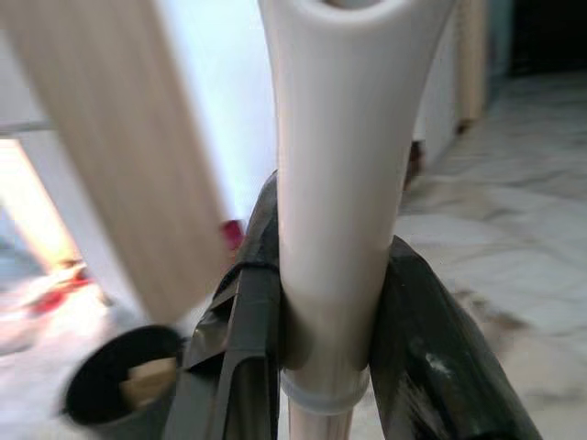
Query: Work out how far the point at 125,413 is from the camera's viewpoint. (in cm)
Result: Roughly 91.2 centimetres from the viewpoint.
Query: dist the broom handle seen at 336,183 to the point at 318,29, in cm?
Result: About 2.5 centimetres apart.
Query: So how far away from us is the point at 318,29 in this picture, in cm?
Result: Somewhere near 5.9 centimetres.
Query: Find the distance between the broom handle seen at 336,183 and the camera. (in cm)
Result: Depth: 5.9 centimetres.
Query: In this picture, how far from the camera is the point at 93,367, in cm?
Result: 88.3 centimetres, roughly.
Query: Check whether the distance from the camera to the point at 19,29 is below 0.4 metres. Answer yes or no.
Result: No
